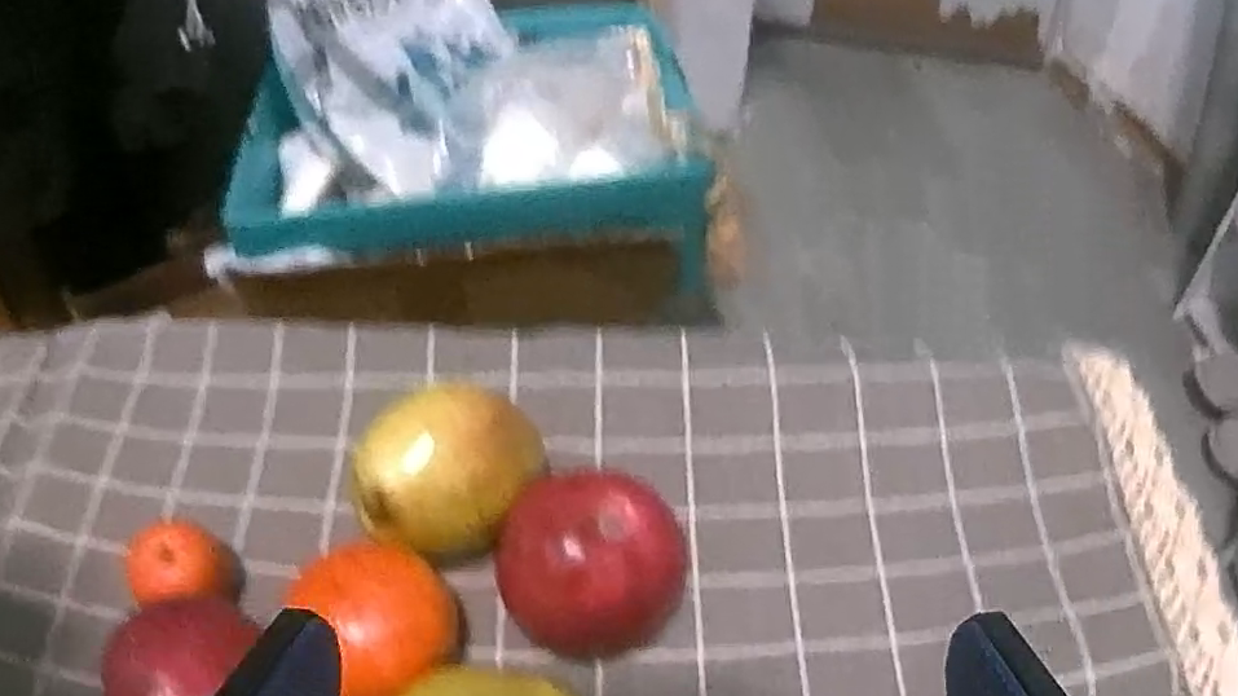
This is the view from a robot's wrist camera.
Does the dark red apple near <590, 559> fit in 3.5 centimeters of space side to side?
no
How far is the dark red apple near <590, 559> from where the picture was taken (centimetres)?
about 27.0 centimeters
